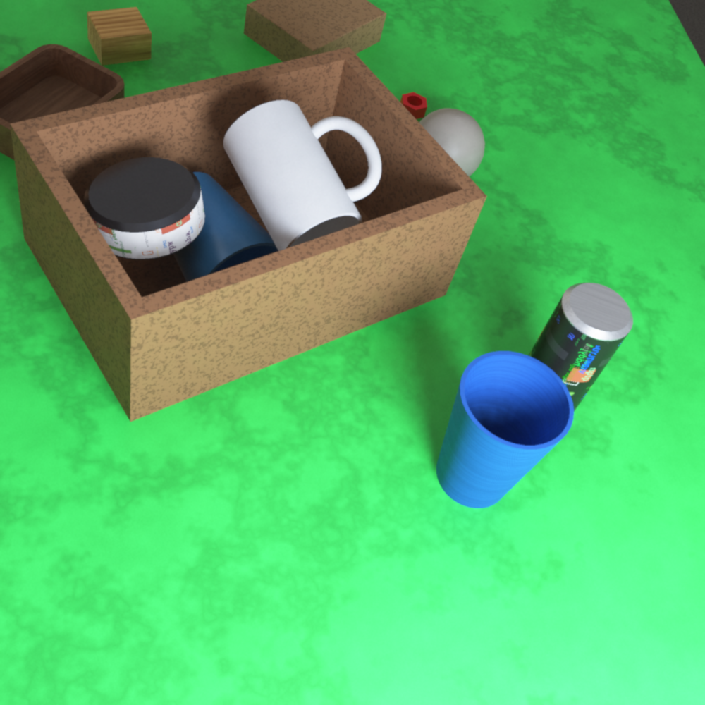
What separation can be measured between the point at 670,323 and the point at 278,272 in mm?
406

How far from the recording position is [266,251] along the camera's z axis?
74.9cm

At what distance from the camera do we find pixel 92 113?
69.0 centimetres

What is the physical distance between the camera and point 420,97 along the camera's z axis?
0.960 meters

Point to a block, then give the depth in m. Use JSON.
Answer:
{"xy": [119, 35], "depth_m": 0.895}

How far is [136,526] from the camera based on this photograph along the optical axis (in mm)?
627

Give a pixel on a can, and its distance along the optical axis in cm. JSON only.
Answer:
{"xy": [583, 335], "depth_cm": 64.0}

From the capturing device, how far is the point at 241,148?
69.2 cm

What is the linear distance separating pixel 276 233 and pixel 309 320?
74mm

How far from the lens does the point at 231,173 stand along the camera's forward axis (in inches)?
32.38

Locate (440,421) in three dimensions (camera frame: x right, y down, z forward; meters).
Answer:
(0.070, 0.055, 0.730)

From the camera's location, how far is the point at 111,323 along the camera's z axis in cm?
62.4

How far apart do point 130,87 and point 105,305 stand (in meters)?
0.365

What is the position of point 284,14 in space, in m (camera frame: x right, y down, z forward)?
(-0.071, -0.354, 0.963)

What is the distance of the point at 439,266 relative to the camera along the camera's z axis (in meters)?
0.767

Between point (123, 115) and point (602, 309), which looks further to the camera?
point (123, 115)

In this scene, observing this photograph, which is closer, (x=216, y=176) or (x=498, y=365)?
(x=498, y=365)

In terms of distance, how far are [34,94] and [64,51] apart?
48mm

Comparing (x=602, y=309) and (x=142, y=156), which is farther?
(x=142, y=156)
